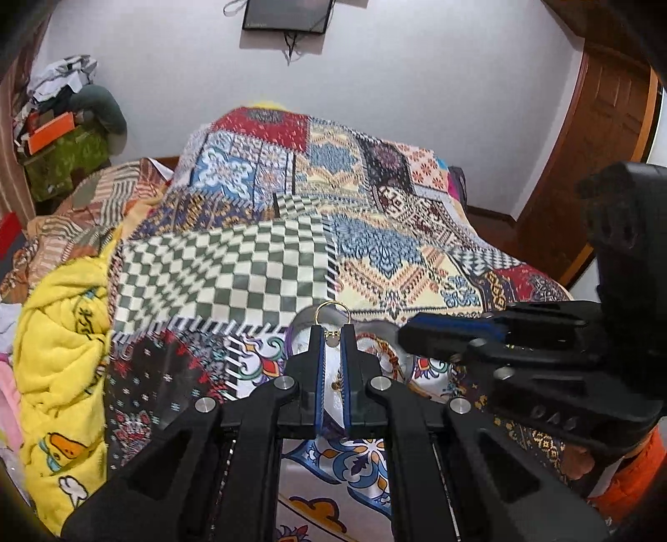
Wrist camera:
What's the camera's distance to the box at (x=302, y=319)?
It's roughly 7.2 inches from the lens.
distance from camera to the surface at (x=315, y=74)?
39.6 inches from the camera.
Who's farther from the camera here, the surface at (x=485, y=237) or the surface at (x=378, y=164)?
My answer is the surface at (x=485, y=237).
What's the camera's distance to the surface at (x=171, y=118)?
Roughly 39.0 inches from the viewpoint.
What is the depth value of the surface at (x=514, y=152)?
Roughly 55.7 inches from the viewpoint.
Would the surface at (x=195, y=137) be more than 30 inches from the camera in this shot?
No.
